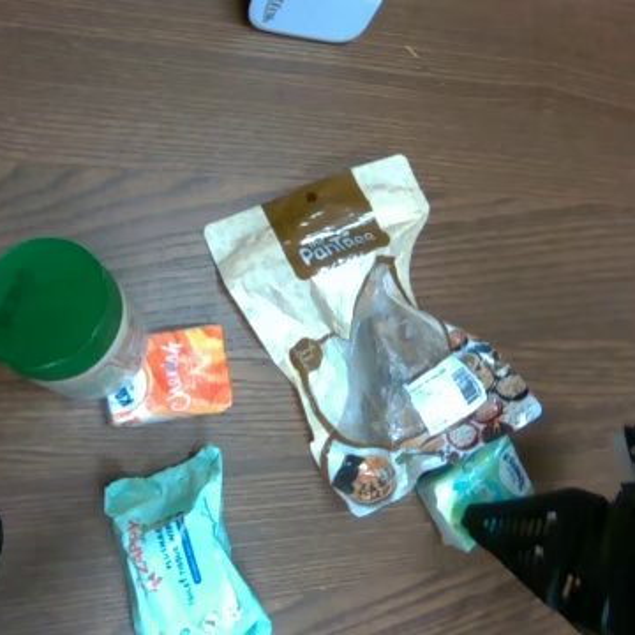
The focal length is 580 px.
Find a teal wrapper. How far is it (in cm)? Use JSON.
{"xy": [191, 593], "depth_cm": 33.2}
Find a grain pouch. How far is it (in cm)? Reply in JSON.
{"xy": [413, 395], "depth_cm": 37.9}
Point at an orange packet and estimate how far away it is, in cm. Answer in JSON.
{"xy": [179, 387], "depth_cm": 34.3}
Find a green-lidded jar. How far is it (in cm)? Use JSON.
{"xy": [57, 325], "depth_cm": 26.5}
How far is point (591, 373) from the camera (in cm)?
47.7
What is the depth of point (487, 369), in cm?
37.9
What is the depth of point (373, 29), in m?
0.444
